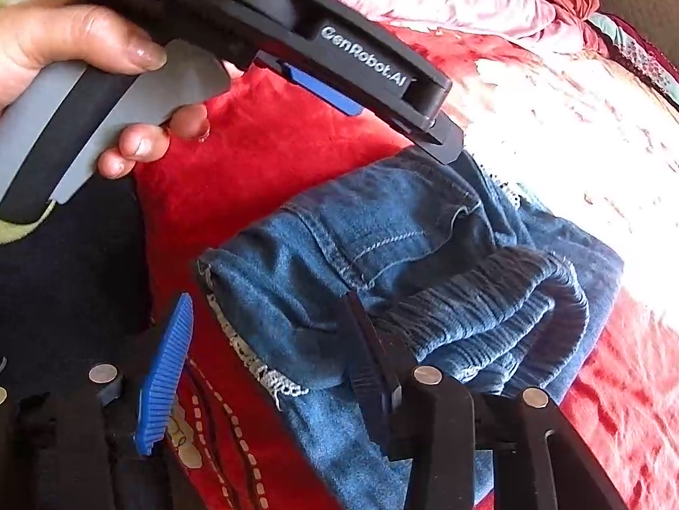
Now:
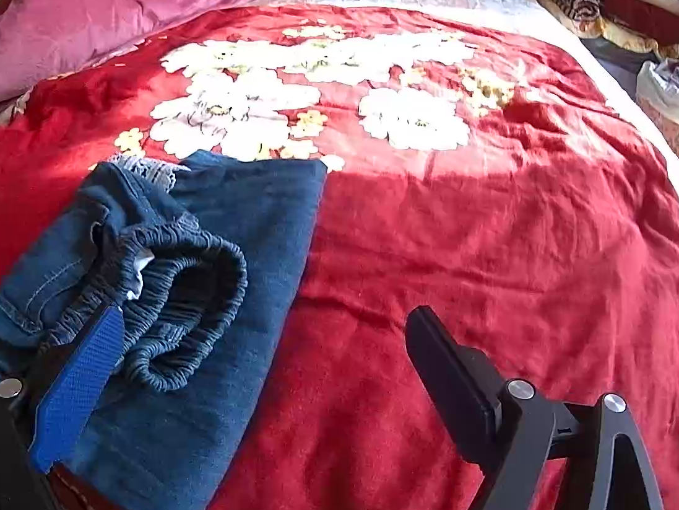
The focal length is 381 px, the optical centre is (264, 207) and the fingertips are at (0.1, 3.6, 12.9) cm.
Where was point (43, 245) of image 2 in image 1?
[380, 191]
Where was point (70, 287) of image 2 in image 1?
[414, 260]
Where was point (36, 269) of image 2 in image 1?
[374, 216]
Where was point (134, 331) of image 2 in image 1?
[494, 350]
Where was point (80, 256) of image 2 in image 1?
[423, 228]
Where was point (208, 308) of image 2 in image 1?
[528, 353]
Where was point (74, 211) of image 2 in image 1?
[413, 173]
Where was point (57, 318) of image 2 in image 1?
[416, 295]
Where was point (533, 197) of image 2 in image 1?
out of view
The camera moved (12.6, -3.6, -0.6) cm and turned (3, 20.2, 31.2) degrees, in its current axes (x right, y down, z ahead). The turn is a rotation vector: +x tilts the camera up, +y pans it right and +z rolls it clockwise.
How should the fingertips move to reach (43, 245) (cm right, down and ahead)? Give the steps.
Same point in image 1: (380, 191)
Lens distortion: too large to triangulate
Depth by eye: about 21.7 cm
Right of the camera: about -14.3 cm
Down from the camera: about 2.5 cm
From the fingertips = (right, down, depth) - fingertips = (-14.3, 2.5, 21.7) - (0.1, 3.6, 12.9) = (-14.4, -1.1, 8.8) cm
If I closed now, would that point be between the fingertips? no
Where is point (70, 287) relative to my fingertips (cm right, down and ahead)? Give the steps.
Same point in image 1: (414, 260)
Lens distortion: too large to triangulate
Depth by eye: about 19.2 cm
Right of the camera: about -10.9 cm
Down from the camera: about 4.5 cm
From the fingertips = (right, down, depth) - fingertips = (-10.9, 4.5, 19.2) - (0.1, 3.6, 12.9) = (-11.0, 0.9, 6.3) cm
If I closed now, would that point be between the fingertips? no
